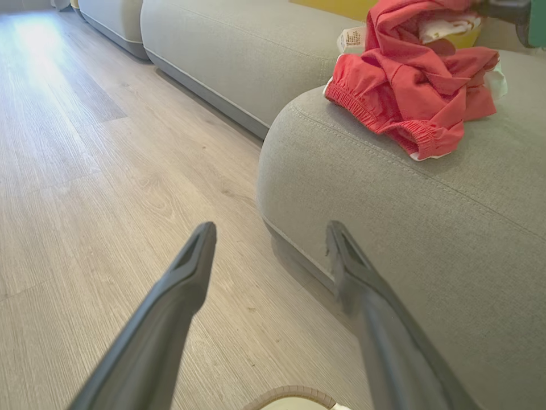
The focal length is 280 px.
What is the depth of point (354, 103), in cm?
34.3
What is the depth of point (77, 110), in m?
1.045
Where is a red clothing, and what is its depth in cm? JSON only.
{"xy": [416, 85], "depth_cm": 31.2}
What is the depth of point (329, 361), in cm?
47.0
